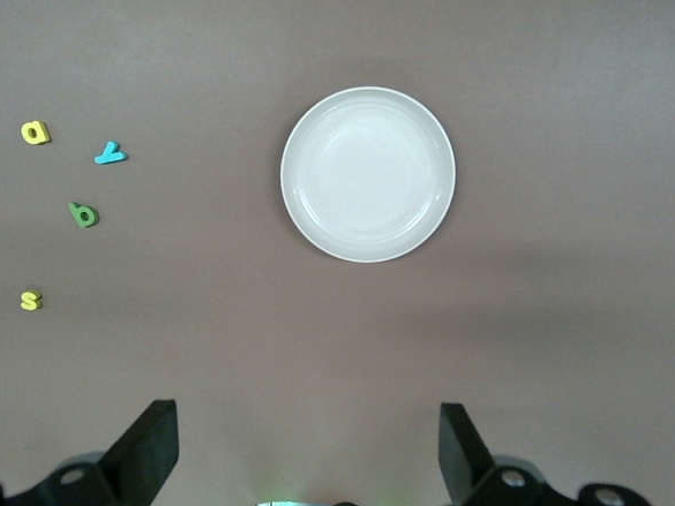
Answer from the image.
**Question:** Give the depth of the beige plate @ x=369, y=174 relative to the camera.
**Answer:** 52.4 centimeters

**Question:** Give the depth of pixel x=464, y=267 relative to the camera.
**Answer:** 55.4 centimeters

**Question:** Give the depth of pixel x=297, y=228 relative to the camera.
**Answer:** 54.8 centimeters

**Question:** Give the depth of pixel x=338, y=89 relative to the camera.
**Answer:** 50.5 centimeters

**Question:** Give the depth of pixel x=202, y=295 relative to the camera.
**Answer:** 57.4 centimeters

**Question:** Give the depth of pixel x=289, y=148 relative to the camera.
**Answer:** 50.1 centimeters

